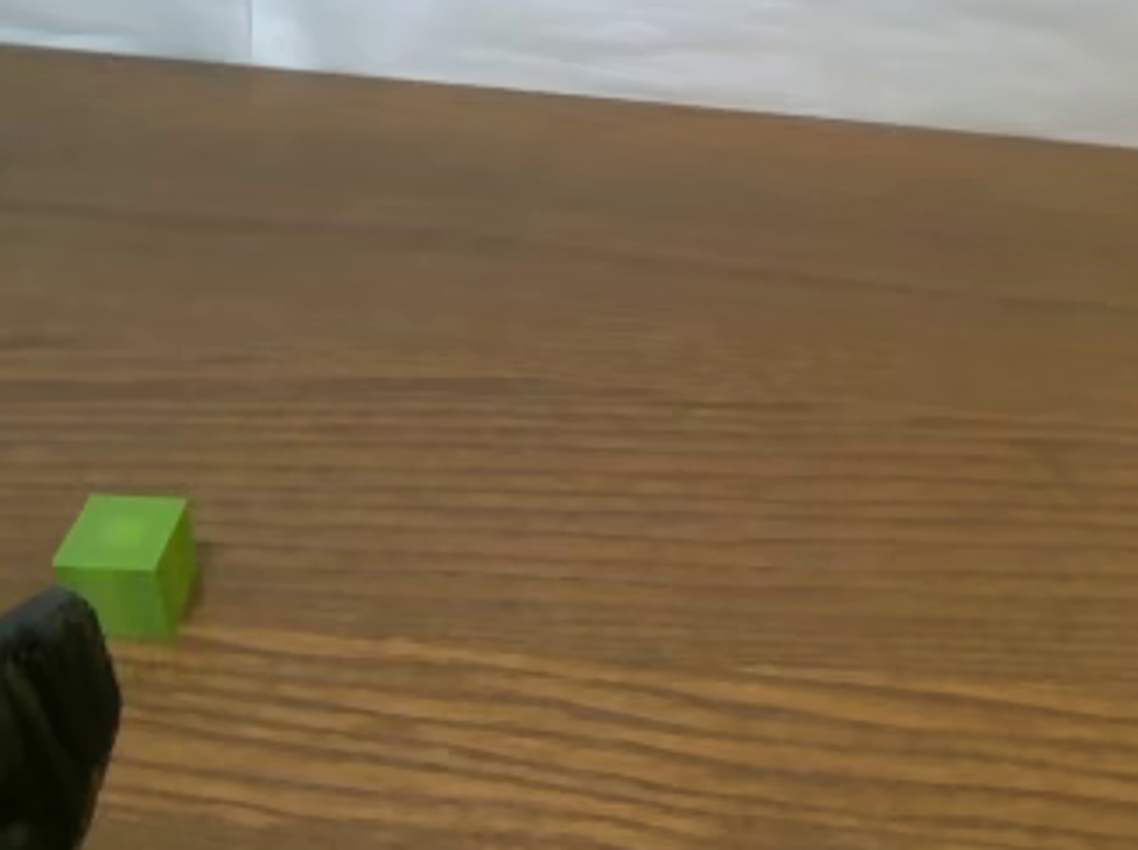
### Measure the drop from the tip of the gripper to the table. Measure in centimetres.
I'd estimate 17.1 cm.

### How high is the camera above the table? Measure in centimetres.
It's 25.0 cm up.

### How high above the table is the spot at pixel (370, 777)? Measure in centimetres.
Its height is 0.0 cm.

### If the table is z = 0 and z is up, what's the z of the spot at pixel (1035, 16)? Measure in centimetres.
Its height is 7.0 cm.

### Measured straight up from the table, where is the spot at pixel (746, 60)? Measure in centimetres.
It's 3.0 cm up.

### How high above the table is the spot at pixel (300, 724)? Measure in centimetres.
Its height is 0.0 cm.

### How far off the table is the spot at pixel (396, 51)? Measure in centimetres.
Its height is 1.6 cm.

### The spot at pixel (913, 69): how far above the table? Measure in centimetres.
Its height is 3.4 cm.

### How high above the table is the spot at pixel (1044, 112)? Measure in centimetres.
It's 1.6 cm up.

